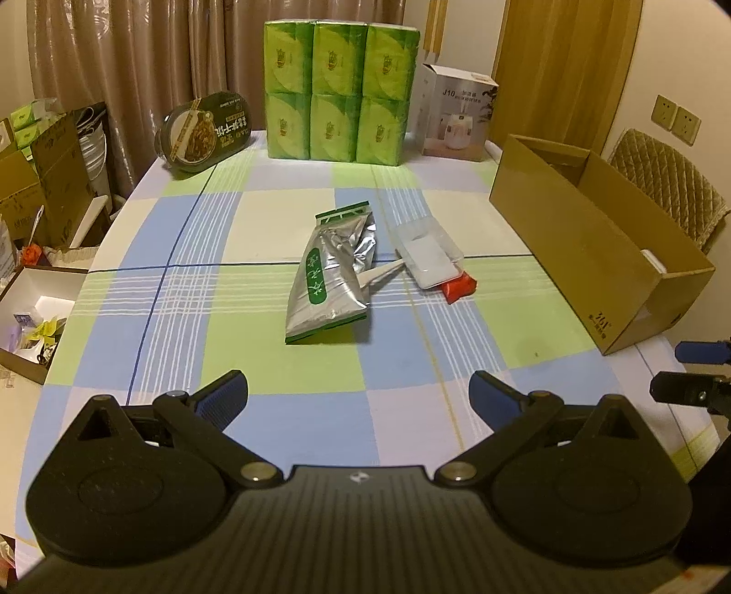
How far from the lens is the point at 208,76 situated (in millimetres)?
1098

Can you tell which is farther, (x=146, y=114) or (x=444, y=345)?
(x=146, y=114)

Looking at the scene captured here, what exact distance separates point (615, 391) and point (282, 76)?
625 millimetres

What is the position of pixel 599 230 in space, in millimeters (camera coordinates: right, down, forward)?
(263, -66, 303)

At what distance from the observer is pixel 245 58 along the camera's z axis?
3.580 feet

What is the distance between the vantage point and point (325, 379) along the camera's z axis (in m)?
0.28

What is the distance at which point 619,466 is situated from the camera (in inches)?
1.92

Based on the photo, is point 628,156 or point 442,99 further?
point 628,156

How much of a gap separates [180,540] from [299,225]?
16.24 inches

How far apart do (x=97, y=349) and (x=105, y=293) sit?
0.08m

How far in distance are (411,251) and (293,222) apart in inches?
6.26

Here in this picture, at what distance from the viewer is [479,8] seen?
1.964ft

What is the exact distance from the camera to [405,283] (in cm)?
37.4

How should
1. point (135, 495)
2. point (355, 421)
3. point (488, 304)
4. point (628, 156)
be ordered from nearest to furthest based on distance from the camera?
point (135, 495) < point (355, 421) < point (488, 304) < point (628, 156)

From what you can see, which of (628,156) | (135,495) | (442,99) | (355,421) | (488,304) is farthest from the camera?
(628,156)

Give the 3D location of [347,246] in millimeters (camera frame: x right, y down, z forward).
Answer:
(-12, -46, 354)

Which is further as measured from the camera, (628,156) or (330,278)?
(628,156)

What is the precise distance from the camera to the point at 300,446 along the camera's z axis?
0.767 ft

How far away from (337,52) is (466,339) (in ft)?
1.46

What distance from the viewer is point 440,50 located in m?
0.84

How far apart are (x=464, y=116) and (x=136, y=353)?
640mm

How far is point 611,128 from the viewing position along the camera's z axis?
75.1 centimetres

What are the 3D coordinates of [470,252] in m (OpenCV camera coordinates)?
(0.143, -0.049, 0.424)
